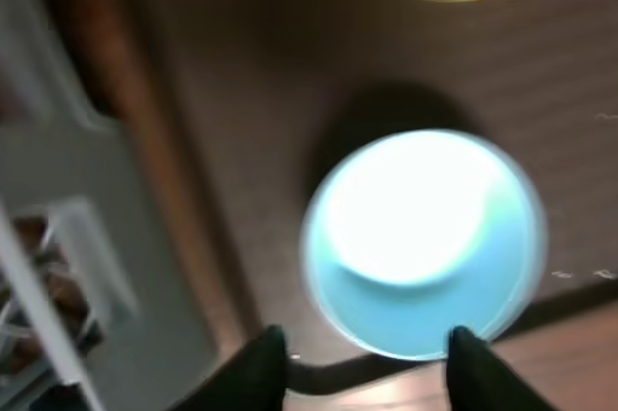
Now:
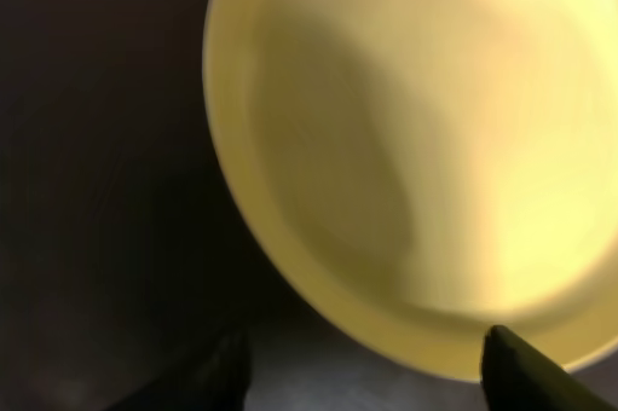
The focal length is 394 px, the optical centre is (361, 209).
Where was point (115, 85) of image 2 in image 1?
out of view
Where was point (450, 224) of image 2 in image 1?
out of view
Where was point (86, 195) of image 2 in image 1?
out of view
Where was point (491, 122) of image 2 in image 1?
out of view
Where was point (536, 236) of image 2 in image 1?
out of view
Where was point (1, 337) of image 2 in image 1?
[217, 11]
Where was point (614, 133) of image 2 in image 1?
out of view
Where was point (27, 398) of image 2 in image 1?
[236, 41]
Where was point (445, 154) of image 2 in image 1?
out of view
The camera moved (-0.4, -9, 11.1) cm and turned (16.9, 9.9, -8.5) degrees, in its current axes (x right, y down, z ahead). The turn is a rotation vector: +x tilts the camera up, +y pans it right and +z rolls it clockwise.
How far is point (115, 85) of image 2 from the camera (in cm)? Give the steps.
Same point in image 1: out of view, so can't triangulate
Depth by eye ≈ 11.8 cm
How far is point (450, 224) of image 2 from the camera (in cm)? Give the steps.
Same point in image 1: out of view, so can't triangulate
Depth by eye ≈ 14.2 cm
